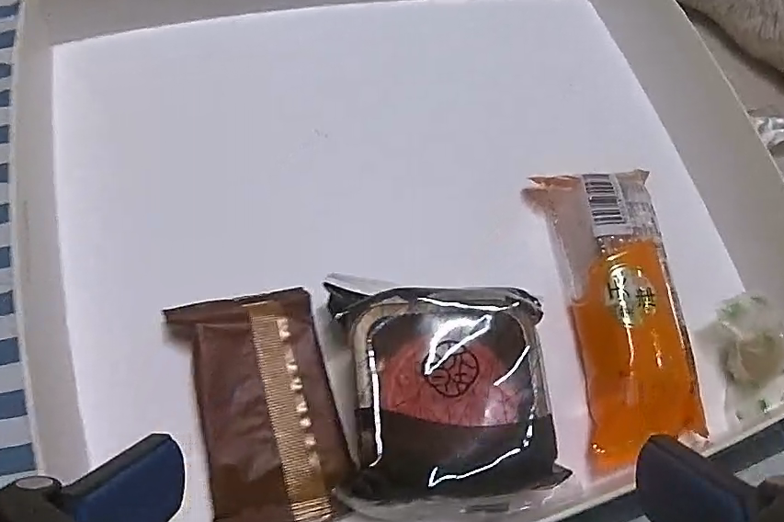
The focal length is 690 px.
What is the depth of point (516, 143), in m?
0.326
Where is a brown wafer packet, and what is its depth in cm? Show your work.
Position in the image: (266, 411)
Edges: (201, 428), (333, 395)
Apparent span = √((333 - 201)² + (428 - 395)²) = 136 px
True span ≈ 4.9 cm
Distance = focal length · true span / apparent span = 690 · 4.9 / 136 = 24.9 cm
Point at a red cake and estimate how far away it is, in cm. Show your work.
Position in the image: (449, 392)
Edges: (443, 288), (458, 503)
Apparent span = √((458 - 443)² + (503 - 288)²) = 216 px
True span ≈ 7.7 cm
Distance = focal length · true span / apparent span = 690 · 7.7 / 216 = 24.6 cm
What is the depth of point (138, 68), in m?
0.299
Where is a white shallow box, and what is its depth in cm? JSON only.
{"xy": [45, 126], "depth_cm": 26.1}
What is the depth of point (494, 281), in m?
0.289
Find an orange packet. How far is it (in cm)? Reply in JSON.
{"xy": [633, 319], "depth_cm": 26.5}
